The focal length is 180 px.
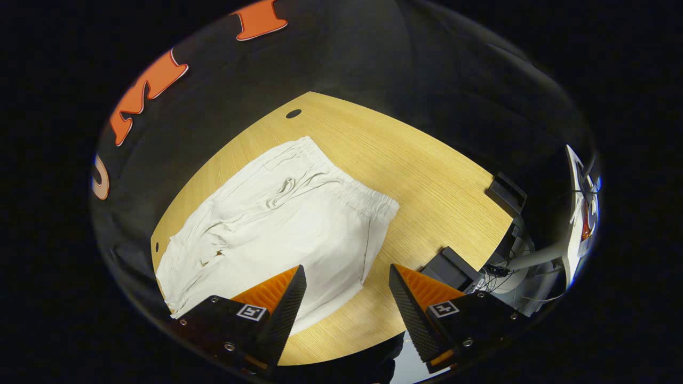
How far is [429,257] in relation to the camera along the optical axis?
0.202 meters

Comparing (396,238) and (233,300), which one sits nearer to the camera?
(233,300)

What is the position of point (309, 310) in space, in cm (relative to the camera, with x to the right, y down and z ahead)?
(-4.6, 17.8, 18.2)

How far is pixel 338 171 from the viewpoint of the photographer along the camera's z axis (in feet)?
0.967

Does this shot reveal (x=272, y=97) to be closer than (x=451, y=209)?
No

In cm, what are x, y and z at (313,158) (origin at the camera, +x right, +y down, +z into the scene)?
(-5.7, -8.3, 32.3)

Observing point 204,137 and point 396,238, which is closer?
point 396,238

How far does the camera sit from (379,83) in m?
0.553

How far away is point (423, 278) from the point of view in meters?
0.107

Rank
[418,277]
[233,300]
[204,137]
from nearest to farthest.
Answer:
1. [233,300]
2. [418,277]
3. [204,137]

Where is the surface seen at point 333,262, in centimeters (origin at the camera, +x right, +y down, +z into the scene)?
(-1.3, 10.3, 21.6)

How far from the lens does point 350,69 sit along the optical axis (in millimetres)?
462

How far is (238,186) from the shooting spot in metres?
0.336

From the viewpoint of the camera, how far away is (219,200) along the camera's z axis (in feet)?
1.080

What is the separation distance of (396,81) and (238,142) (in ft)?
2.195

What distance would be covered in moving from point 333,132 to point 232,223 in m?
0.311

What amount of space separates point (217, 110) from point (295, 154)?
352 millimetres

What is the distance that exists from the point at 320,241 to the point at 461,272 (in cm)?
21.0

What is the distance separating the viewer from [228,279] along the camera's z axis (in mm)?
222

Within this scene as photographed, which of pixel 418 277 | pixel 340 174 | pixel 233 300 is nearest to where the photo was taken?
pixel 233 300

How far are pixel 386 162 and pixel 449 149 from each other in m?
0.145

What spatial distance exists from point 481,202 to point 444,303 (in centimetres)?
24.4

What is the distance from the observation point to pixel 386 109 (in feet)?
2.173
